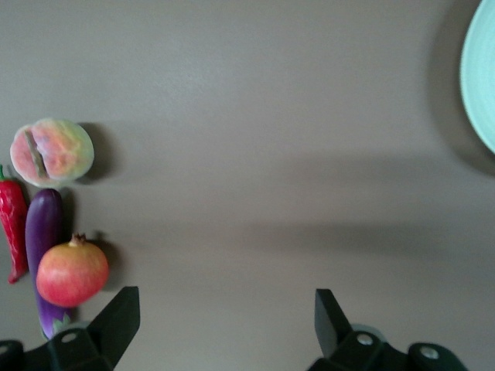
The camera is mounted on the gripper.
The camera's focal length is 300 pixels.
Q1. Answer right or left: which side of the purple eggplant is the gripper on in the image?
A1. right

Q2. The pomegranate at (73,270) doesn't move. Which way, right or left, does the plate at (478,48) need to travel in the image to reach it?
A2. left

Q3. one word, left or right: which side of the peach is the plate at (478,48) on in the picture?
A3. right

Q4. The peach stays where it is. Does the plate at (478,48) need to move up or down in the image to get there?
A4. down

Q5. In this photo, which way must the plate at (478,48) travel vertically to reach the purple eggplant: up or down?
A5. down

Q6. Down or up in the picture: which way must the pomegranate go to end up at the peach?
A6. up

